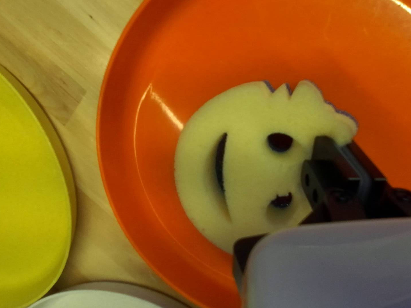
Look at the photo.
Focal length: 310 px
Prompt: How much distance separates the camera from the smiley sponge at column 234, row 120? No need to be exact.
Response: 16 centimeters

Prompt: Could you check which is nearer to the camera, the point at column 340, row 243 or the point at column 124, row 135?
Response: the point at column 340, row 243

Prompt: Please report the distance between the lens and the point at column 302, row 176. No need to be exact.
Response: 15 centimeters

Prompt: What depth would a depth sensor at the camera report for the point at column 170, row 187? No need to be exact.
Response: 23 centimeters

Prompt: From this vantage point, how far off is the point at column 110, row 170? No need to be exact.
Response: 21 centimeters

